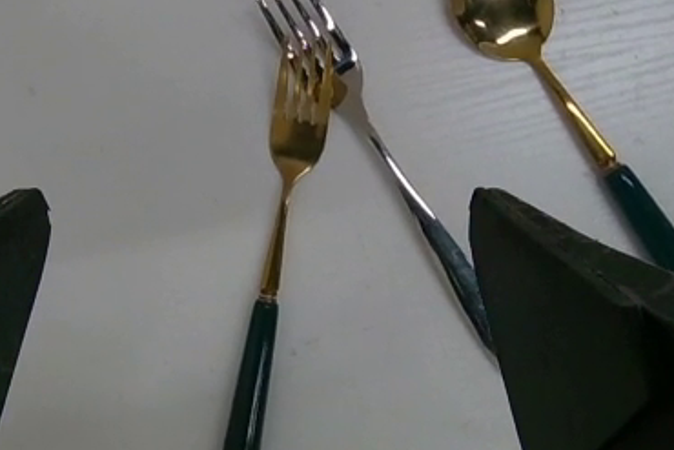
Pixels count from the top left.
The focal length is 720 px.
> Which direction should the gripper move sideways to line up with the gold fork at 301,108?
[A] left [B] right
[B]
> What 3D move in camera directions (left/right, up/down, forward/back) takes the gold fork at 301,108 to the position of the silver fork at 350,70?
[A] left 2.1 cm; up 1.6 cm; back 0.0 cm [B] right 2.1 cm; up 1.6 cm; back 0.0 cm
[B]
